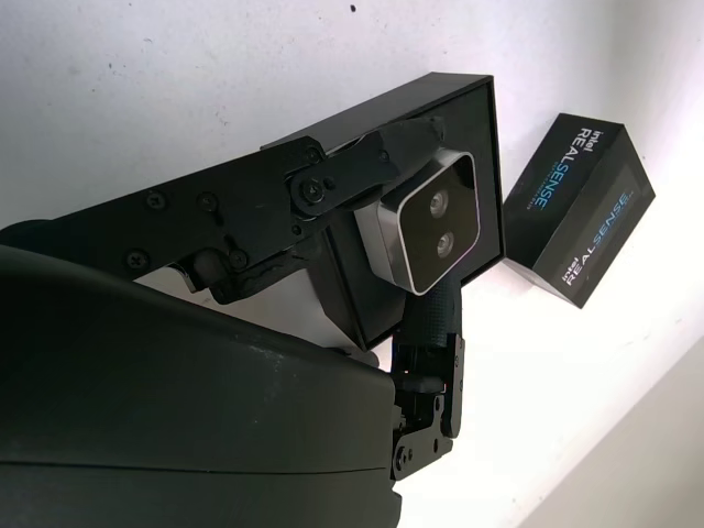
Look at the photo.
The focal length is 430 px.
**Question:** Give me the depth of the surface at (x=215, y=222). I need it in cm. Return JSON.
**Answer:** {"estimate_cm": 8.1}

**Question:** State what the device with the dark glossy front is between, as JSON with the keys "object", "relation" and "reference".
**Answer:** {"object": "device with dark glossy front", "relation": "between", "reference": "gripper fingers"}

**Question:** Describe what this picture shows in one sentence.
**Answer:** A black robotic gripper holds a silver device with a dark glossy front at an open black box, with an Intel RealSense box nearby on a white surface.

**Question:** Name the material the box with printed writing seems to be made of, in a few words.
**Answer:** Cardboard

